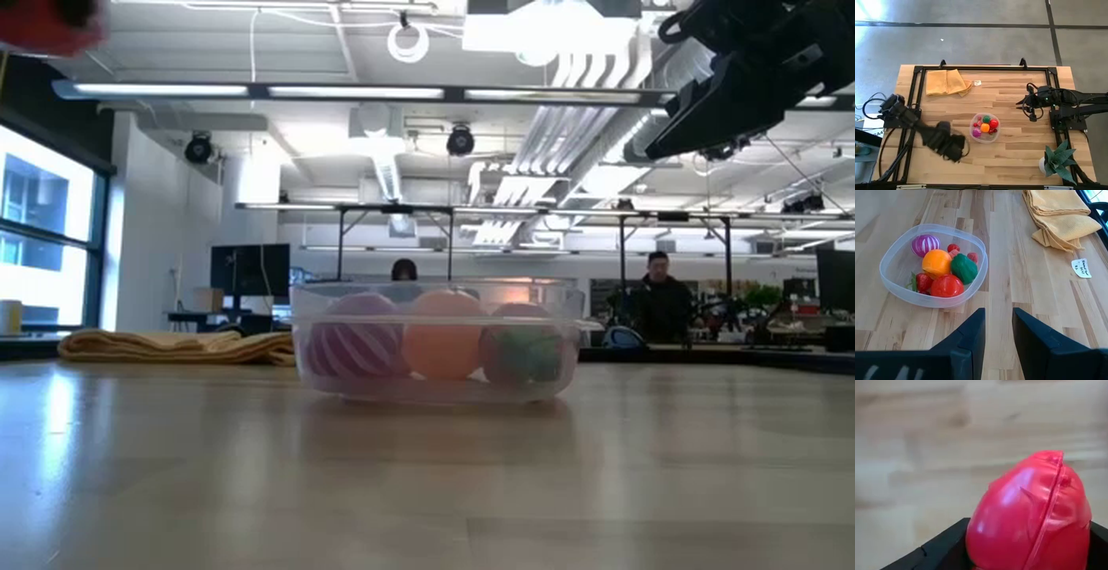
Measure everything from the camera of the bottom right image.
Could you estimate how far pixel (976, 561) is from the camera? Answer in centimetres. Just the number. 8.5
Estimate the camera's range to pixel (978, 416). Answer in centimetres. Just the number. 26.2
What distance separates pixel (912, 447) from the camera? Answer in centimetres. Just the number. 27.9
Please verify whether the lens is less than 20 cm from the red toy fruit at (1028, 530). Yes
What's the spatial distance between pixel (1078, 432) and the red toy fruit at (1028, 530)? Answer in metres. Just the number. 0.203
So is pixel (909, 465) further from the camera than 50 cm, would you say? No
